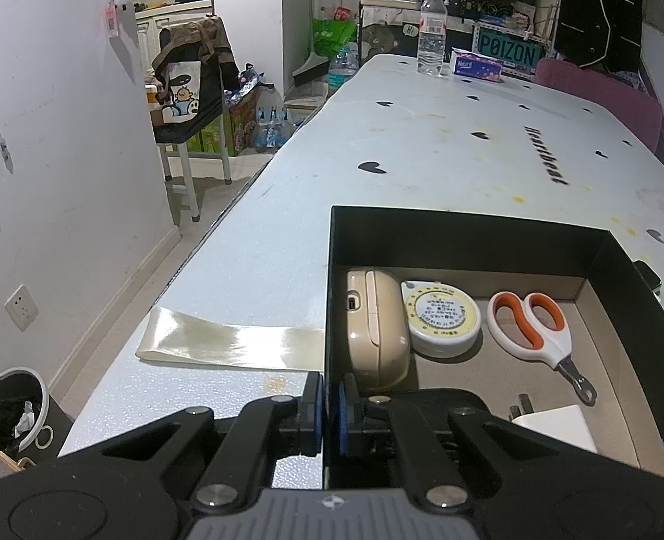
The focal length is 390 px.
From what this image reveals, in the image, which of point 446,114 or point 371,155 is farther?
point 446,114

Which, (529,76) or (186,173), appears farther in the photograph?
(529,76)

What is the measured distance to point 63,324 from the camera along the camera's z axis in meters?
0.937

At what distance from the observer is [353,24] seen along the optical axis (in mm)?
1992

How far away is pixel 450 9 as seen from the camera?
1.592m

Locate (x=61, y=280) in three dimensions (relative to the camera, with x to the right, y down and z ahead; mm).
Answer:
(-768, 18, 915)

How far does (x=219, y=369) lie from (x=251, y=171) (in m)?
1.861

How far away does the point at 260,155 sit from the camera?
2097 millimetres

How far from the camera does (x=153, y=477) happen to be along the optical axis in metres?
0.059

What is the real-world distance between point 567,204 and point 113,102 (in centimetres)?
118.2

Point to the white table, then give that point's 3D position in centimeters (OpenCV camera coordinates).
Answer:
(437, 156), at (12.9, -14.0, 45.2)

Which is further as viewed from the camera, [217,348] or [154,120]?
[154,120]

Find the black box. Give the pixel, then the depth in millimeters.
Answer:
[646,328], 179 millimeters

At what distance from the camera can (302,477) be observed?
0.167 metres

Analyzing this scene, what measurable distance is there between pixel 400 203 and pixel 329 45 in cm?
208.7

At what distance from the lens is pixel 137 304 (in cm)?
122.4

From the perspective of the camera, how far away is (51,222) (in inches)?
33.39

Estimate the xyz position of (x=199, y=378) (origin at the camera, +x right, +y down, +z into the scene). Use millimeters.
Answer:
(-76, 61, 209)

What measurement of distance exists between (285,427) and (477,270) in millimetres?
196
